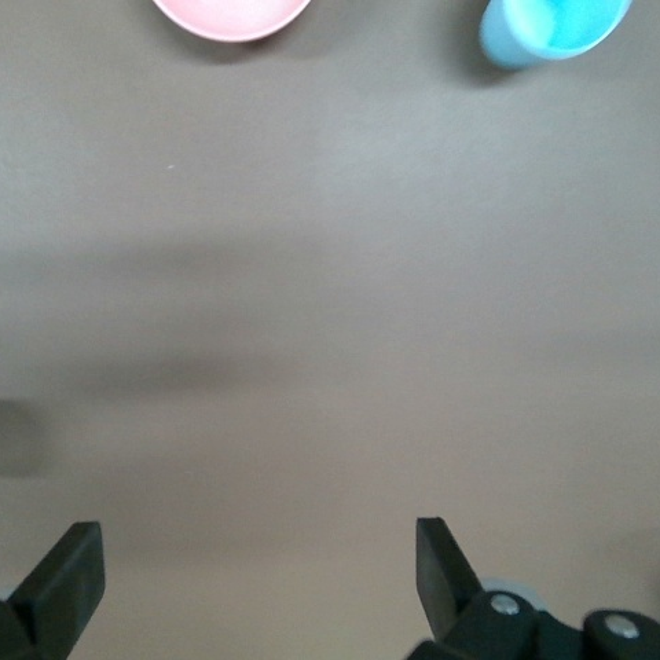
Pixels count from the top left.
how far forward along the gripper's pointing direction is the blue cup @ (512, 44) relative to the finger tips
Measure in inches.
About 9 inches
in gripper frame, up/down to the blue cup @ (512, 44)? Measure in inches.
9 inches up
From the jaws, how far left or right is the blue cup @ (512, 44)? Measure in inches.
6 inches right
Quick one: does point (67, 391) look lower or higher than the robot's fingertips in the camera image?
Higher
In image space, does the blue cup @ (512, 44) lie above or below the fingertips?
Above
